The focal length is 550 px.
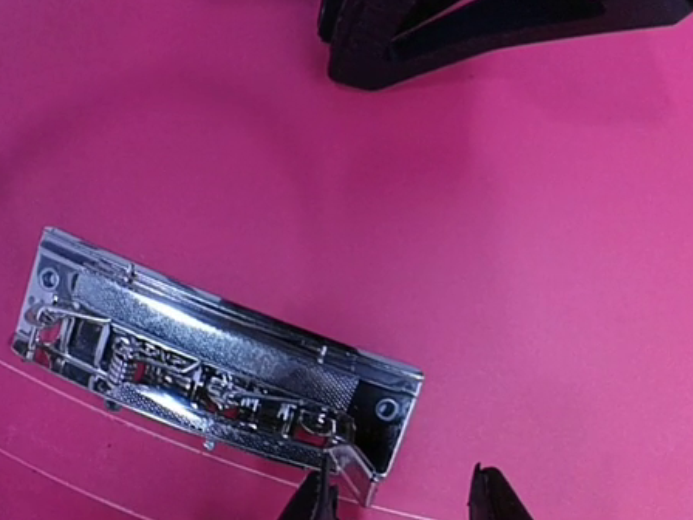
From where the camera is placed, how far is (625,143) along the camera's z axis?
0.483 feet

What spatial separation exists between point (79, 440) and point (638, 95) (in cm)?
18.7

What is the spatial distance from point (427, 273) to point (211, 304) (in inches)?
2.10

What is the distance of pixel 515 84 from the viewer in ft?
0.47

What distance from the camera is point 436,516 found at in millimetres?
130

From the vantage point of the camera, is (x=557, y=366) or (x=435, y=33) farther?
(x=557, y=366)

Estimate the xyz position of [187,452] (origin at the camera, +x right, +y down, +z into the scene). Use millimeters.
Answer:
(-39, 47, 123)

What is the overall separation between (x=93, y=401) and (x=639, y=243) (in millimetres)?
155

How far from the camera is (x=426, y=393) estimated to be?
0.13 m

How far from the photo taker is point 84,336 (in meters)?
0.12

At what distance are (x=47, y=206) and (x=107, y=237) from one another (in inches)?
0.75

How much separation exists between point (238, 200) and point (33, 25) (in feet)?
0.27

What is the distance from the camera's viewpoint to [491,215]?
0.457ft

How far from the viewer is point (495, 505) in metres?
0.08

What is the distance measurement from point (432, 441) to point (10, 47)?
0.514ft

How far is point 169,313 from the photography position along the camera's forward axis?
125mm

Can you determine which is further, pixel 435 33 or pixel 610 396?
pixel 610 396

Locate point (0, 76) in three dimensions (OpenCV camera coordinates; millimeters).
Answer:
(-98, -48, 126)

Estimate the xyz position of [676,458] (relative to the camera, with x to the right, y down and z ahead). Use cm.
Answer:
(10.1, 6.4, 14.1)

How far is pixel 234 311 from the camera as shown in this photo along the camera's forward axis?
0.415ft
